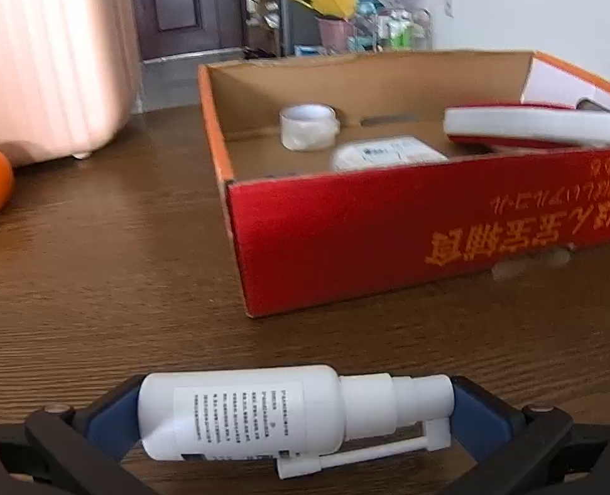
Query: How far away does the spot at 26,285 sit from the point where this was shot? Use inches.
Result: Depth: 9.7 in.
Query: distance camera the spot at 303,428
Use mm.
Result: It's about 118 mm away.
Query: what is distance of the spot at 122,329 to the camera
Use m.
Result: Its depth is about 0.214 m.
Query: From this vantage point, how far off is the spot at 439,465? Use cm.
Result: That's 15.1 cm.
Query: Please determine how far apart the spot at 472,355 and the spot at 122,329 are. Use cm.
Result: Just about 16.4 cm.
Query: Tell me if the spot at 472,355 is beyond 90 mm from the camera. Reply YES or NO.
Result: YES
